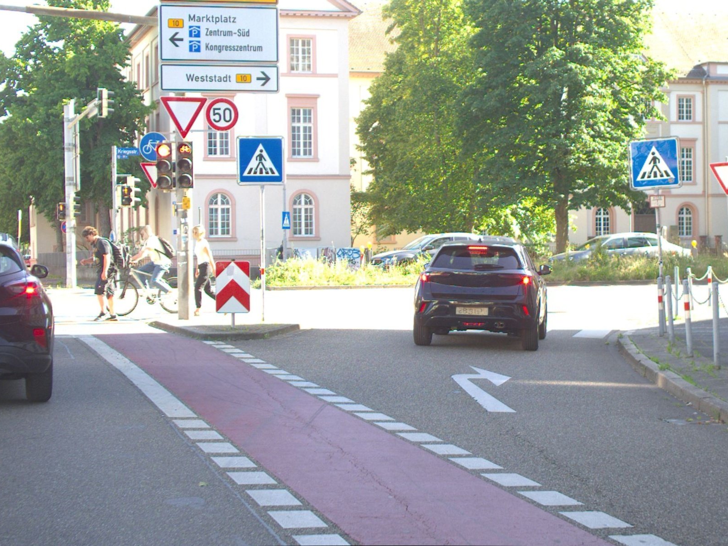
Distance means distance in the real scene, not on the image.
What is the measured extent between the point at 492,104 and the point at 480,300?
47.6 metres

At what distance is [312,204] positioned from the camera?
7534 centimetres

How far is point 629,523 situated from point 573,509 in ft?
1.50

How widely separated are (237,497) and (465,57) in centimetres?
6807

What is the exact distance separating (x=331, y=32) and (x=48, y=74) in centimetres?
1386

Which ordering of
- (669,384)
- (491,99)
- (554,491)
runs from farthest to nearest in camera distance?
(491,99) → (669,384) → (554,491)

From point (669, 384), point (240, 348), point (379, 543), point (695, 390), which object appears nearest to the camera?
point (379, 543)

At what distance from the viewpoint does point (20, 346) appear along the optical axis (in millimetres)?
13341

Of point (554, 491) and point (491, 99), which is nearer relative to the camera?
point (554, 491)

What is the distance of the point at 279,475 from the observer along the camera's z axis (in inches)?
399

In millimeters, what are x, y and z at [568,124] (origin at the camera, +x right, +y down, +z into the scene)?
(8833, -6324, 67018)

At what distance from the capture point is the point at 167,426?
1240cm

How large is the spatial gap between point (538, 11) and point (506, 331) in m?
47.7

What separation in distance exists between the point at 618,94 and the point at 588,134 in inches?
89.6

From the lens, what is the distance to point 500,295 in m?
21.1

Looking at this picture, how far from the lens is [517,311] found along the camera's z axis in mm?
21116

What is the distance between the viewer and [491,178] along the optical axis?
226 ft

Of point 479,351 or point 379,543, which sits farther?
point 479,351

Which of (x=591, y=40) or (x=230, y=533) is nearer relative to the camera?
(x=230, y=533)

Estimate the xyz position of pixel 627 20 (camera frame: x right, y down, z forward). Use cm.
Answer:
(1212, -1152, 7145)

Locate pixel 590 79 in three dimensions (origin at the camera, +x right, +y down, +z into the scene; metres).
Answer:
(9.59, -8.12, 65.81)

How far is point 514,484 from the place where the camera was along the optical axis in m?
9.91

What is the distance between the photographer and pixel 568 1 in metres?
67.8
